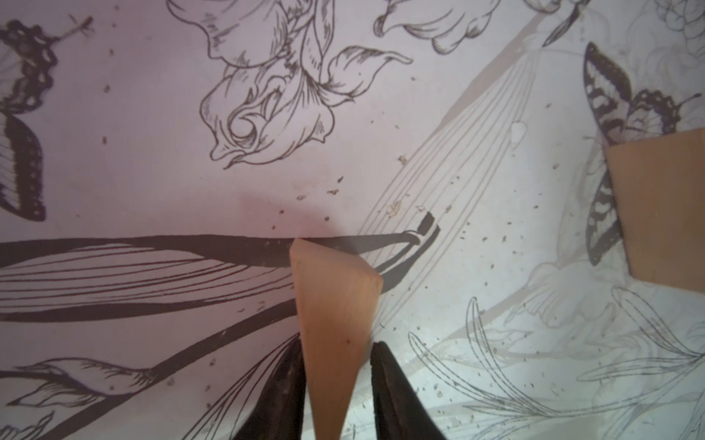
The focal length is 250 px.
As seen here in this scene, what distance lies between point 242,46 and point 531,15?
12.1 centimetres

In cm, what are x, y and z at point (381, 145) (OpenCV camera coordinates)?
(1.6, -2.6, 9.9)

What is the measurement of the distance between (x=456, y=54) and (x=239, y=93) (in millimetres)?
88

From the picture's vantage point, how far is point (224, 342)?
9.3cm

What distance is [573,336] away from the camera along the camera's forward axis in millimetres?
114

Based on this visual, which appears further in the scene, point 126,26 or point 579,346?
point 579,346

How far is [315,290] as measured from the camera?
67 millimetres

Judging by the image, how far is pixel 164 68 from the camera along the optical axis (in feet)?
0.29

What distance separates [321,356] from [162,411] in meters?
0.07

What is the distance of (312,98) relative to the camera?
95 mm

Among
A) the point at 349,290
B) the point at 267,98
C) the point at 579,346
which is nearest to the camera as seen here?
the point at 349,290

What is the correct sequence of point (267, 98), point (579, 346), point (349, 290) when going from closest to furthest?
point (349, 290), point (267, 98), point (579, 346)

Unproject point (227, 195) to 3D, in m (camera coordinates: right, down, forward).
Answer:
(-0.042, -0.007, 0.092)

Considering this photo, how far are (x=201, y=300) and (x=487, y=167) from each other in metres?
0.12

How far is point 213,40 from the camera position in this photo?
0.09m

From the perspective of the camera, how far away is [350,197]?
0.10 meters

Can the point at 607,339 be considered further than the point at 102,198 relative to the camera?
Yes

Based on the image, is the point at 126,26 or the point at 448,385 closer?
the point at 126,26

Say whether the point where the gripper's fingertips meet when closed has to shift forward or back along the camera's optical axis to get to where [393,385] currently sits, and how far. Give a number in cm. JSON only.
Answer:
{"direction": "back", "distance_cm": 2.4}

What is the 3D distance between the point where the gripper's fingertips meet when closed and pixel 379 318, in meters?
0.02

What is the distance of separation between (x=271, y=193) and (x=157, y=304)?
55 millimetres

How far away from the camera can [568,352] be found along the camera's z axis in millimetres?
113

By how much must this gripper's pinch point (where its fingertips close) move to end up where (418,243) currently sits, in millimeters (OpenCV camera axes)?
(32, -40, 7)

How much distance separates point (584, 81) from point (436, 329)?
0.402 ft

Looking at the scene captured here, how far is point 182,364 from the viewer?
0.09 meters

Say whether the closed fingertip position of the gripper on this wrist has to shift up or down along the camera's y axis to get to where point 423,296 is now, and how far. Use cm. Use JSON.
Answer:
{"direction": "up", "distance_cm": 1.9}

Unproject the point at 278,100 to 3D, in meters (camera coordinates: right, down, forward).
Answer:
(-0.023, -0.041, 0.093)
